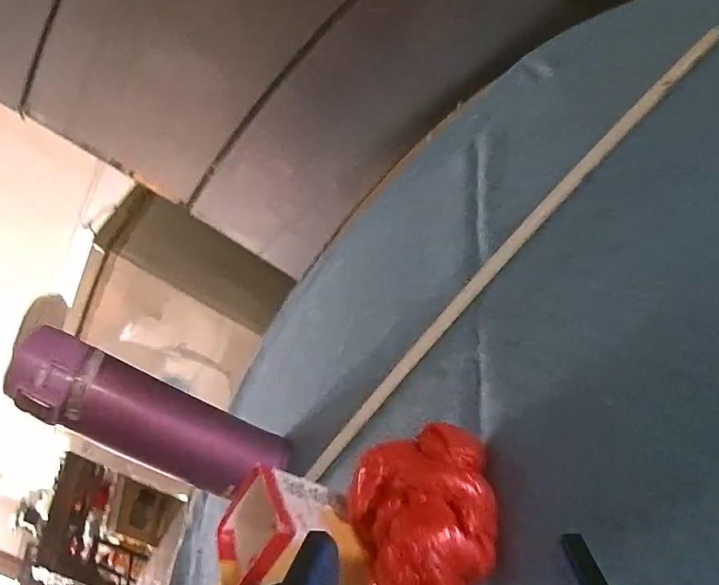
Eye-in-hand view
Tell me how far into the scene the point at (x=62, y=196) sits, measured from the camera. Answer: The camera is 157.1 cm from the point at (x=62, y=196).
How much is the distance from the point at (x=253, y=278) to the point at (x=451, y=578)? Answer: Around 95.2 cm, point to point.
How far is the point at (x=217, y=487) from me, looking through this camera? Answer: The camera is 32.2 cm from the point at (x=217, y=487).
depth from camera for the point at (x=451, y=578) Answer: 14.5 cm.
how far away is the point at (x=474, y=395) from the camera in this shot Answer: 23.3 cm or so.
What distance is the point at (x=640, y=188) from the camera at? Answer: It's about 21.8 cm away.
